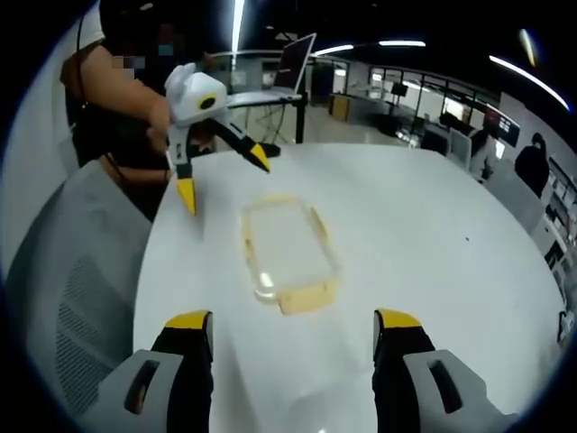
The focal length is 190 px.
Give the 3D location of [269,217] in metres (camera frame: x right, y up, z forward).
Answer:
(-0.035, 0.006, 0.302)

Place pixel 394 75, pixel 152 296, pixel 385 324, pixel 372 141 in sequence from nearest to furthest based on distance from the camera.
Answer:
pixel 385 324 → pixel 152 296 → pixel 372 141 → pixel 394 75

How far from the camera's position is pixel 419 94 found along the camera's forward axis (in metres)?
3.493

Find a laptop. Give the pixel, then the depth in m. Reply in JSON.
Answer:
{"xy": [293, 63], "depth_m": 0.509}

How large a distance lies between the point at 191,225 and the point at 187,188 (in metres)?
0.083

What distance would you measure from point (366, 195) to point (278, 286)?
264mm

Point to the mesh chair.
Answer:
(81,307)

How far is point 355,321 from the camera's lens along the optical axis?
179 millimetres

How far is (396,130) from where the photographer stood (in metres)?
4.058

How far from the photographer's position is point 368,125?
440.1 cm

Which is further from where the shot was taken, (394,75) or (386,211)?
(394,75)

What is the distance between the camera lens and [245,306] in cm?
19.1

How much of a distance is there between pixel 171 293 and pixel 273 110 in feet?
3.154

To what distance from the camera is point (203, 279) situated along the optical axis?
0.695 feet

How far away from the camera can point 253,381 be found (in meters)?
0.129

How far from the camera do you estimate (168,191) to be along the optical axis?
0.360 m

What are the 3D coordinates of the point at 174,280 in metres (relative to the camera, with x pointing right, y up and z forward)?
(-0.149, -0.076, 0.204)

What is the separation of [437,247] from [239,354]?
33.9cm

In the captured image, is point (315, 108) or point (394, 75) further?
point (315, 108)

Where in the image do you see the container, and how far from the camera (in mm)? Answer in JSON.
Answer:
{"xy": [287, 248], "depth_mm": 255}
